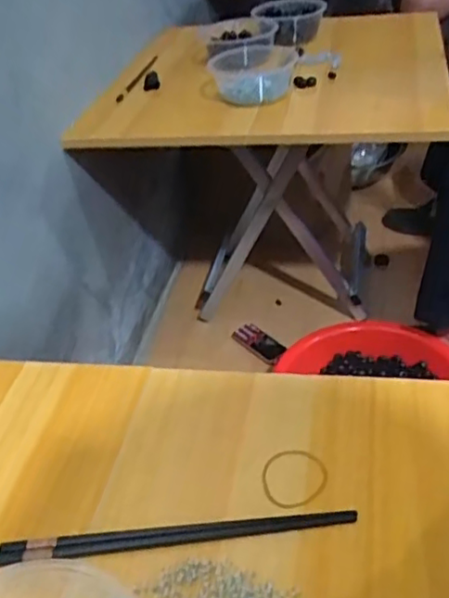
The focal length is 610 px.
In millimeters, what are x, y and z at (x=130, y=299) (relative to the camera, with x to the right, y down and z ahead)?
(-199, 1, 1317)

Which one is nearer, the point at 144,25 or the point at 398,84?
the point at 398,84

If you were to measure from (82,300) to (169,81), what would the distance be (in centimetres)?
45.3

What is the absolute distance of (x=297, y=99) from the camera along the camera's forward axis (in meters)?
1.058

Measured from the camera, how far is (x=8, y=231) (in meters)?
0.864

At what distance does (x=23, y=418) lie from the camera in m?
0.517

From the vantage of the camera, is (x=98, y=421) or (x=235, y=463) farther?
(x=98, y=421)

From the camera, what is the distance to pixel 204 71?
1.168 m

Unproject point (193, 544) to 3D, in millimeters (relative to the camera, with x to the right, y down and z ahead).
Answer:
(-20, 161, 395)

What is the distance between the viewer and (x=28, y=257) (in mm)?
907

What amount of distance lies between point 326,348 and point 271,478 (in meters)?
0.732

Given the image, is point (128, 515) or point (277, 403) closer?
point (128, 515)

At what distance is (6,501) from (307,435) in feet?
0.750

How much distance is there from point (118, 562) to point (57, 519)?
66mm

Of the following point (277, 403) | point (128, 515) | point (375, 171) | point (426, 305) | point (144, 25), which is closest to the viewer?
point (128, 515)

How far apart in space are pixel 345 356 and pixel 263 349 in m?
0.240

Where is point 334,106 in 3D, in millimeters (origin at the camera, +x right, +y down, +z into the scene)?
(197, -343, 1113)

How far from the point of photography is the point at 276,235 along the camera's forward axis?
1.506 m

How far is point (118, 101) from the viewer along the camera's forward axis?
1.104m

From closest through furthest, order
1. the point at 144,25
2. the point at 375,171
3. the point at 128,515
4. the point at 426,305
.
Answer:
the point at 128,515, the point at 426,305, the point at 144,25, the point at 375,171

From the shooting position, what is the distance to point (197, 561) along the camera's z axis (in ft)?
1.260

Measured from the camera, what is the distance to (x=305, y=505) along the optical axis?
0.408 m

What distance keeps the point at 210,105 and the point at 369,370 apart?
0.556 m
